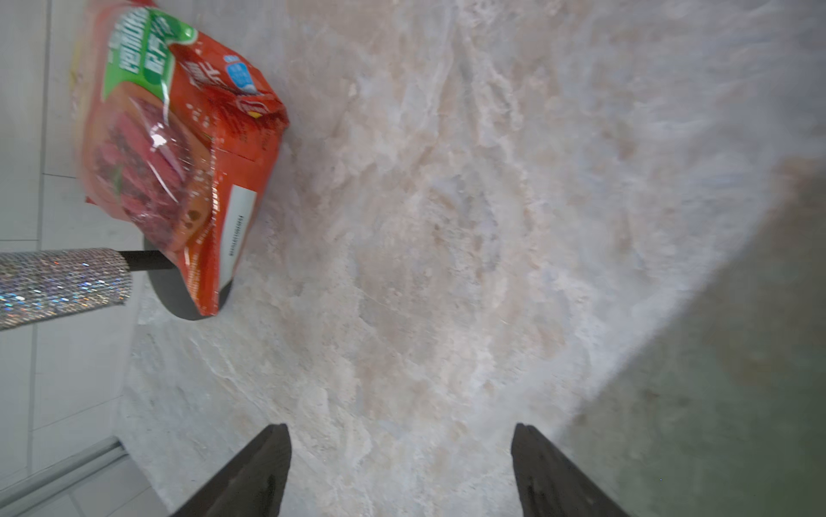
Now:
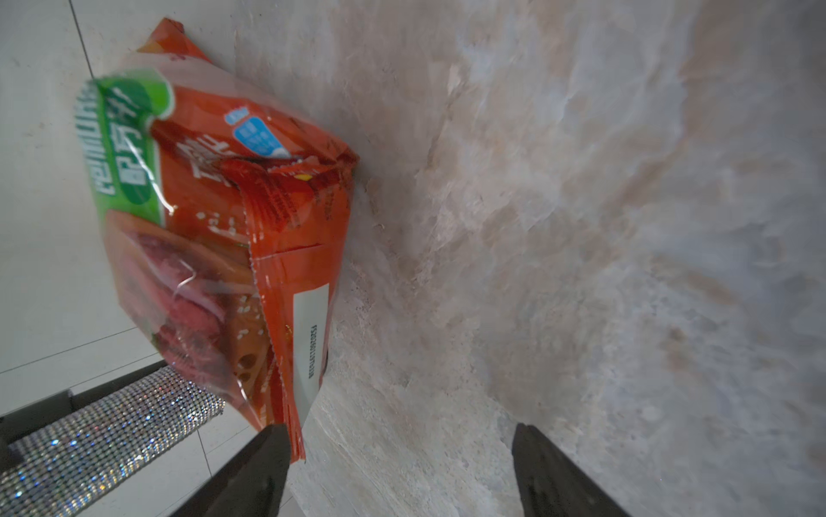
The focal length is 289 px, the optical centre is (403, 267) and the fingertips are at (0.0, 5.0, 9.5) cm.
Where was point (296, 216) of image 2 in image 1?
[245, 136]
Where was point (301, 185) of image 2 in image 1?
[250, 120]
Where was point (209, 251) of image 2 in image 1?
[188, 130]
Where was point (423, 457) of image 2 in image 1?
[305, 354]
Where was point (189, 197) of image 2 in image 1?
[185, 93]
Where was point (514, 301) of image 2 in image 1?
[373, 218]
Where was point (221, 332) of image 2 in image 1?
[180, 187]
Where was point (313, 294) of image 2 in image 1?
[245, 192]
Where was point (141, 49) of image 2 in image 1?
out of view
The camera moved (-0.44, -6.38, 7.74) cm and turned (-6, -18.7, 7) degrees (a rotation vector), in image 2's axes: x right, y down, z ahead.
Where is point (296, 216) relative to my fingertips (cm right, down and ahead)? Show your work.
Same point in image 1: (245, 136)
Lens distortion: small, but non-square pixels can throw off triangulation
Estimated depth ≈ 9.7 cm
Right of the camera = (x - centre x) * depth / focal length = (296 - 403) * 9.7 / 289 = -3.6 cm
Down from the camera = (y - centre y) * depth / focal length = (216 - 267) * 9.7 / 289 = -1.7 cm
From the fingertips = (right, down, depth) - fingertips = (-3.6, -1.7, 9.7) - (0.0, 5.0, 9.5) = (-3.6, -6.7, 0.2) cm
Between the fingers? no
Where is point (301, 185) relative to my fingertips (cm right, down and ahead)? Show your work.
Same point in image 1: (250, 120)
Lens distortion: small, but non-square pixels can throw off triangulation
Estimated depth ≈ 9.9 cm
Right of the camera ≈ -3.5 cm
Down from the camera ≈ -2.6 cm
From the fingertips = (right, down, depth) - fingertips = (-3.5, -2.6, 9.9) - (0.0, 5.0, 9.5) = (-3.5, -7.6, 0.4) cm
Between the fingers? no
